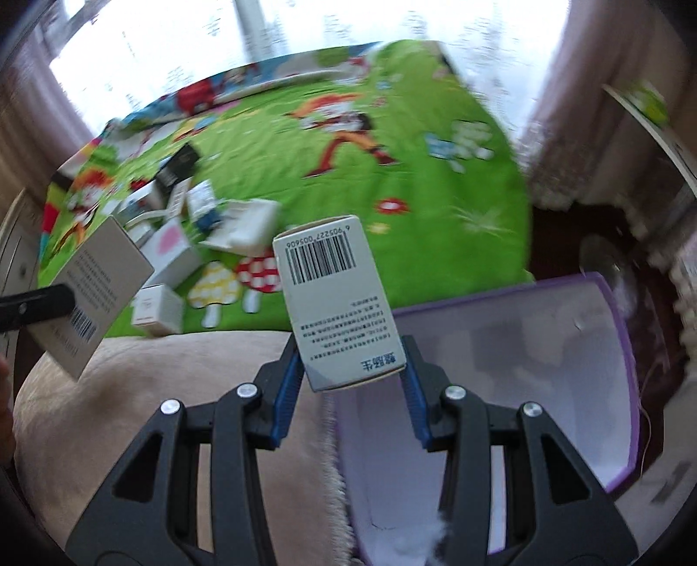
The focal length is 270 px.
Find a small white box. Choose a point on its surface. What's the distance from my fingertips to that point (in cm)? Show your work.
Where the fingertips would meet: at (354, 345), depth: about 12.9 cm
Small white box: at (344, 331), depth: about 10.0 cm
Ahead = object depth - fingertip depth = 10.0 - 12.9 = -2.9 cm
Right of the fingertips: about -0.4 cm
Down from the fingertips: about -1.4 cm
Total distance = sqrt(ahead^2 + right^2 + down^2) = sqrt((-2.9)^2 + (-0.4)^2 + (-1.4)^2) = 3.2 cm
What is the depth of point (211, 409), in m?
0.069
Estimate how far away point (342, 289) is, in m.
0.103
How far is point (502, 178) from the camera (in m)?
0.250
